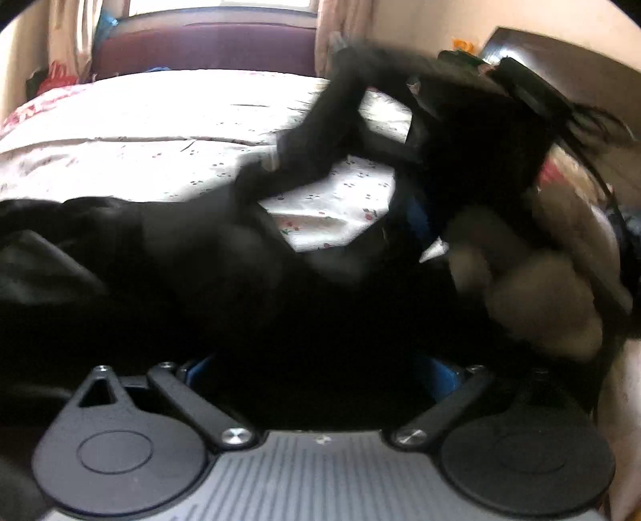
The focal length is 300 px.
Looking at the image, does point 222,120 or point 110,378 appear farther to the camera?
point 222,120

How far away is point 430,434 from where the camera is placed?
0.061 metres

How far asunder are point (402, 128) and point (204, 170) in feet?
1.456

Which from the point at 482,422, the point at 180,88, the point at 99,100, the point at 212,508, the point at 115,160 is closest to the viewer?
the point at 212,508

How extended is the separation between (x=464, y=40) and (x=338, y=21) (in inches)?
33.41

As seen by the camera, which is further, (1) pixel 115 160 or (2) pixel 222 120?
(2) pixel 222 120

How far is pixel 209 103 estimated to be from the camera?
17.76 inches

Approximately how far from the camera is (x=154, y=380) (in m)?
0.080

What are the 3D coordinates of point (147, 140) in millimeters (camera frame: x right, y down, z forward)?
(-221, -174, 301)

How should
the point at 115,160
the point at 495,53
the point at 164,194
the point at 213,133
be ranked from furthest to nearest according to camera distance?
the point at 495,53 → the point at 213,133 → the point at 115,160 → the point at 164,194

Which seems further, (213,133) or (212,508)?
(213,133)

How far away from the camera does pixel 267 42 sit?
1496 mm

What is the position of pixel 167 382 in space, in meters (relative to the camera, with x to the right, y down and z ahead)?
(-0.048, 0.032, 0.080)

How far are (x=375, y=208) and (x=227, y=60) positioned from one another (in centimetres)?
193.7

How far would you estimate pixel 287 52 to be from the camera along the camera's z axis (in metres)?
1.560

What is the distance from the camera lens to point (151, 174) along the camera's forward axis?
242mm

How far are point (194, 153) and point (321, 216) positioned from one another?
178mm

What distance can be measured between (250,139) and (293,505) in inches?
14.92

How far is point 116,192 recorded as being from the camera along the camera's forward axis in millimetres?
204

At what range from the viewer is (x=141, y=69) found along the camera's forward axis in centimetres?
132.2

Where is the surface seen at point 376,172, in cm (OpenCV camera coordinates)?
(6.4, -12.5, 33.4)

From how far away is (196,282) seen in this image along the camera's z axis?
0.115m

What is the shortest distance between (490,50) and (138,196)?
64.90 inches
